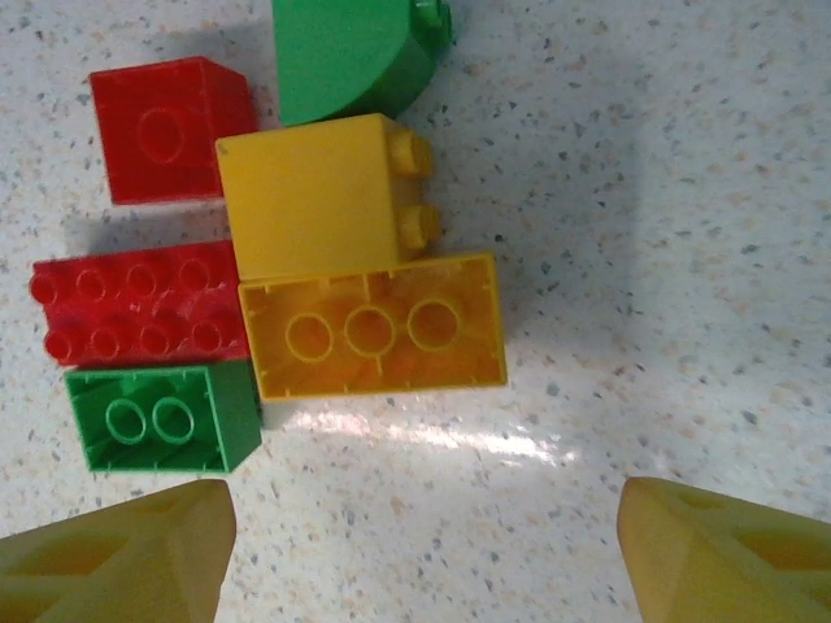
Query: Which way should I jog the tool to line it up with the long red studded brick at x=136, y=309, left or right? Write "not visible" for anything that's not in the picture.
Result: The answer is left.
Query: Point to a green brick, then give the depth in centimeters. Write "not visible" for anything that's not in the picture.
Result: x=162, y=415, 14 cm
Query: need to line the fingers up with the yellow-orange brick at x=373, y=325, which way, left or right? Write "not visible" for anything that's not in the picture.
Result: Going by the photo, left.
